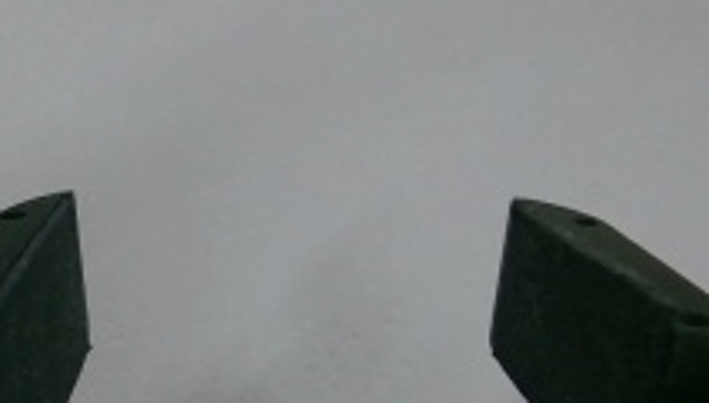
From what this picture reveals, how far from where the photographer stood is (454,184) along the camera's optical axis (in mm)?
180

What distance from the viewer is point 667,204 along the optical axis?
0.615 feet

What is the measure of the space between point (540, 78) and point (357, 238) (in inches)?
3.08

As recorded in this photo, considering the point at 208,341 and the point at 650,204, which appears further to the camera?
the point at 650,204

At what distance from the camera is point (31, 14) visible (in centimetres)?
19.2

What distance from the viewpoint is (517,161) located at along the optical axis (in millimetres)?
188

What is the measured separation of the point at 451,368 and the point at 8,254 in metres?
0.095

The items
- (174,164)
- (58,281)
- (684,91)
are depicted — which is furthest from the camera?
(684,91)

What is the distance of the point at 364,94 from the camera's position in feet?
0.635

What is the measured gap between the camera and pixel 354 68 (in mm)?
200

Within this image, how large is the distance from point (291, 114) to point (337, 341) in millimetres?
64

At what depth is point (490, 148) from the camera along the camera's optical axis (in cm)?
19.0

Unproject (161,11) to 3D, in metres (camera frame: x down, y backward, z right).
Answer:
(-0.053, -0.201, -0.054)

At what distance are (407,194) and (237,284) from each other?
4.8cm

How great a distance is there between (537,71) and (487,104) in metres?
0.022

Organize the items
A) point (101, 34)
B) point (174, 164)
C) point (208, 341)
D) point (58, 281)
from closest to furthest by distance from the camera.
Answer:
point (58, 281) → point (208, 341) → point (174, 164) → point (101, 34)

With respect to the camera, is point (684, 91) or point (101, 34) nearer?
point (101, 34)

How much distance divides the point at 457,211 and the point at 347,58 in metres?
0.056

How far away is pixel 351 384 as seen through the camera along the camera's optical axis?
14.1 cm

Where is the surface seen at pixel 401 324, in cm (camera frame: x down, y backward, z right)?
(2.6, -15.2, 0.9)

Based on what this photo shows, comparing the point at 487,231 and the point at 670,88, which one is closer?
the point at 487,231

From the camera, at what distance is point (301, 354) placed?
0.144m

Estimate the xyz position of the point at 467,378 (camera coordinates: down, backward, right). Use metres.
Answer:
(0.035, -0.147, 0.022)
